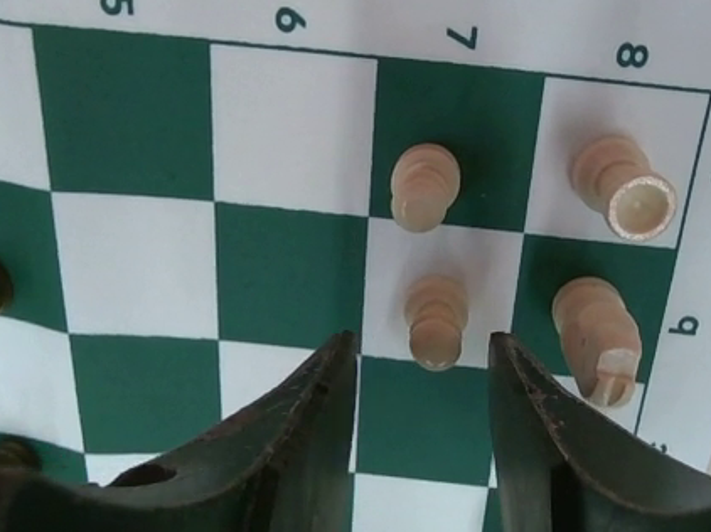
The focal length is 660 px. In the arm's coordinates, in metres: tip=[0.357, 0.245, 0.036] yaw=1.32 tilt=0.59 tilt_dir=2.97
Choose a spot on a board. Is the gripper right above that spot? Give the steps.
Board: at (164, 125)
Where the gripper would land: (423, 347)
Gap right in the picture: about -0.060 m
Gap up in the picture: about 0.048 m
Picture right, in the arm's axes = (cos(yaw), sin(yaw)) = (cos(1.32), sin(1.32)) = (0.248, 0.969)
Picture up, in the arm's axes = (-sin(yaw), cos(yaw)) = (-0.969, 0.248)
Move = gap right * picture right + gap up * picture up = -0.060 * (0.248, 0.969) + 0.048 * (-0.969, 0.248) = (-0.061, -0.046) m
New position = tip + move = (0.357, 0.245) + (-0.061, -0.046) = (0.296, 0.199) m
Length of the move = sqrt((-0.061)^2 + (-0.046)^2) = 0.076 m
Lined up (within 0.02 m)? 0.076 >= 0.02, so no
